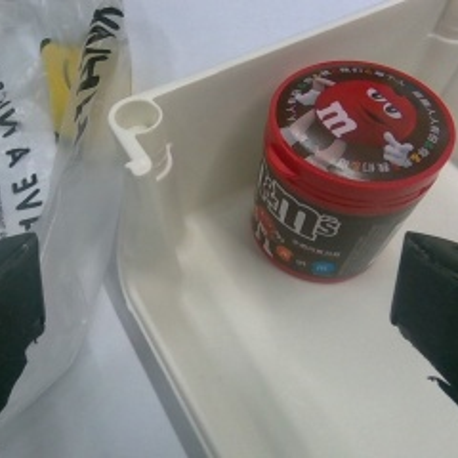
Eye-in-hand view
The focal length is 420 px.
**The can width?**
59 millimeters

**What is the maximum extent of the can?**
91 millimeters

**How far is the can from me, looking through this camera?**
141 millimeters

